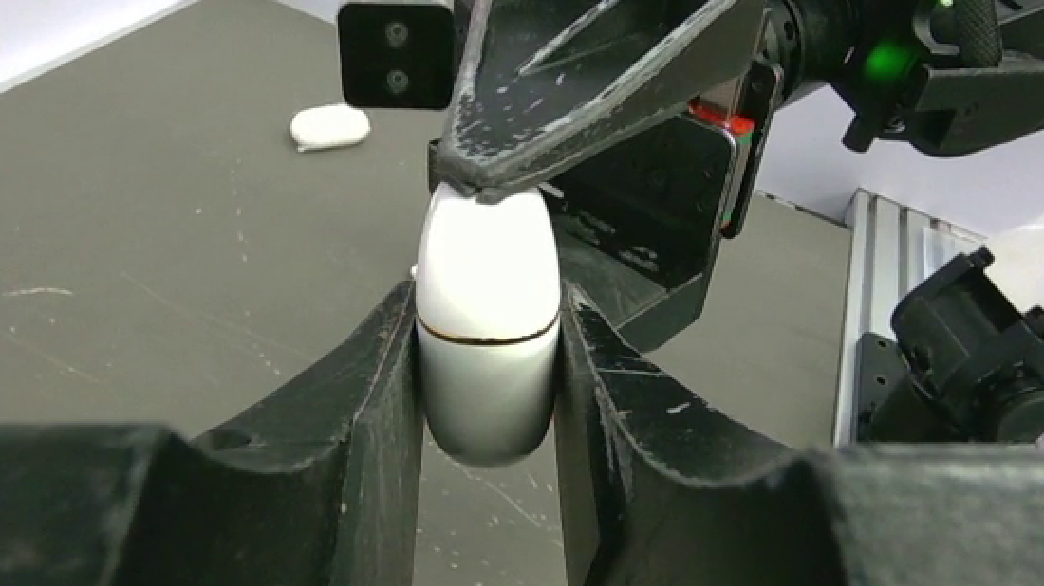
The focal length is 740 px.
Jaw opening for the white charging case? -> 2.2 cm
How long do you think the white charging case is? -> 4.1 cm
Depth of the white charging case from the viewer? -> 11.0 cm
